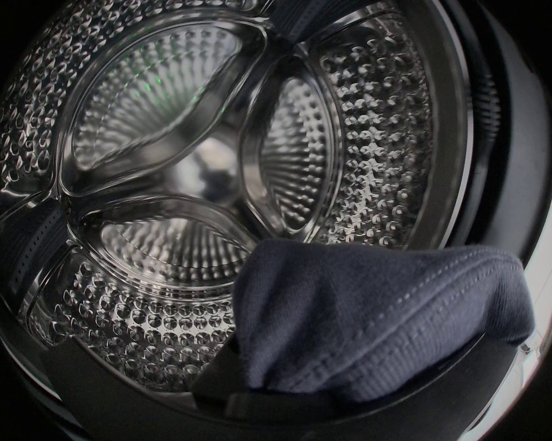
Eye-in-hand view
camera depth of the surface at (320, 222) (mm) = 325
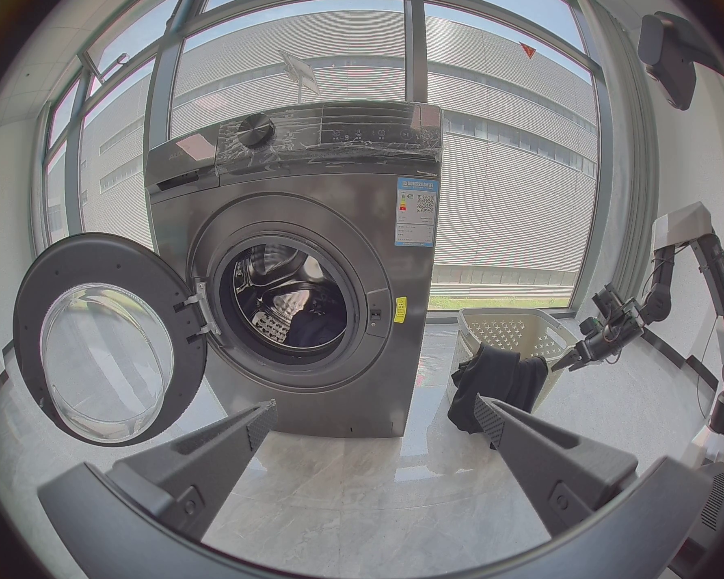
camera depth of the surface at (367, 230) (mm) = 339
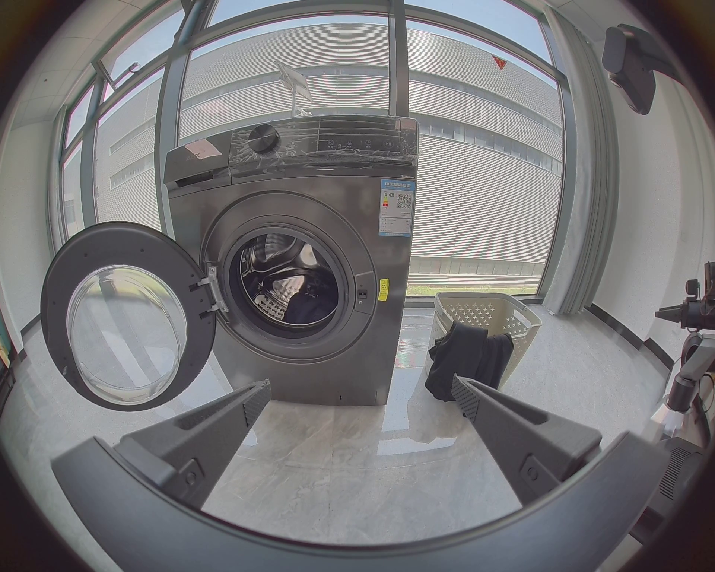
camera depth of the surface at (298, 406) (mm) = 623
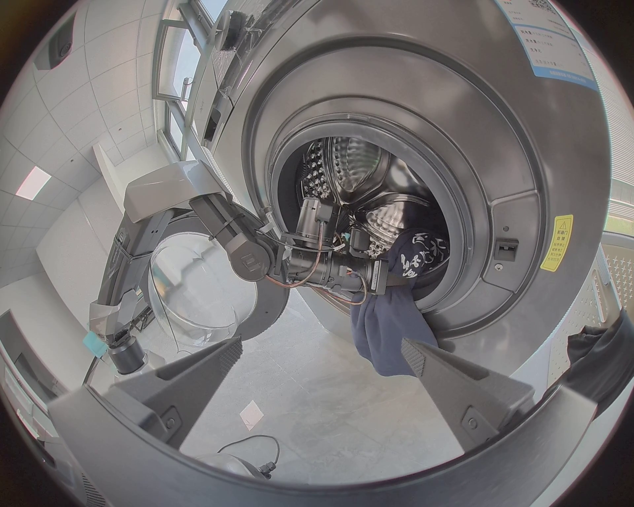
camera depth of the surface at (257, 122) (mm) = 198
